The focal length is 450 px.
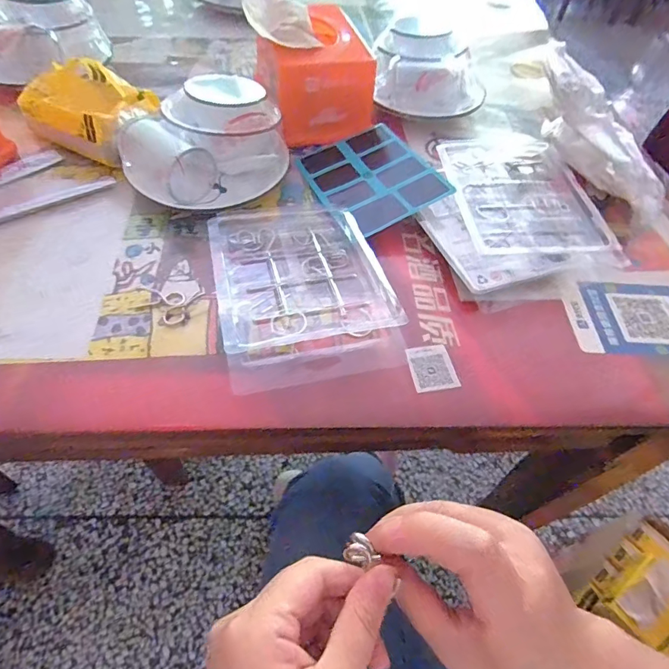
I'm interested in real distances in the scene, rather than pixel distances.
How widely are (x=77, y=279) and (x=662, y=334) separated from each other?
0.499 m

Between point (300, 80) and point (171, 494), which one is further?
point (171, 494)

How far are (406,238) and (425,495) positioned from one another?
2.468 feet

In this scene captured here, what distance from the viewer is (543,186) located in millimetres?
439

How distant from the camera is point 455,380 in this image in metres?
0.341

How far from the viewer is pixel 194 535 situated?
0.935 m

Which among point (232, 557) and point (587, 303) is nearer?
point (587, 303)

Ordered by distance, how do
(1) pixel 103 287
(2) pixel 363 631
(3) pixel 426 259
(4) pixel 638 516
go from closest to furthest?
(2) pixel 363 631
(1) pixel 103 287
(3) pixel 426 259
(4) pixel 638 516

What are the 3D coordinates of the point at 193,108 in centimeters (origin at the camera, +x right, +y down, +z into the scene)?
(-13.6, -21.8, 43.3)

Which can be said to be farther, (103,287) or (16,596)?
(16,596)

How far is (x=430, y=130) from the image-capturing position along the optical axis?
535 millimetres

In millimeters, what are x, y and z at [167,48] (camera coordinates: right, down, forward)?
(-226, -387, 605)

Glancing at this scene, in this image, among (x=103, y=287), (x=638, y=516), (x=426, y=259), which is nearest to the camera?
(x=103, y=287)

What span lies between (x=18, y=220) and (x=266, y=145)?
23.6 centimetres

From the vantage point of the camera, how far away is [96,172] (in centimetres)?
44.7

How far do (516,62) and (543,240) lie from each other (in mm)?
408

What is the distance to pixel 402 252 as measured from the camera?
1.383ft

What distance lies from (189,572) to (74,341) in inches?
29.16

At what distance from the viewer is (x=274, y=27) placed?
1.529 ft

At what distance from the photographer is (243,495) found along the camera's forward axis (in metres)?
0.981

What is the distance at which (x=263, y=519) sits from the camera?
3.141 ft

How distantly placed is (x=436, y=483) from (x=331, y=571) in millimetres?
874

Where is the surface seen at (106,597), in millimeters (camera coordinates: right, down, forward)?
(-437, 504, 858)
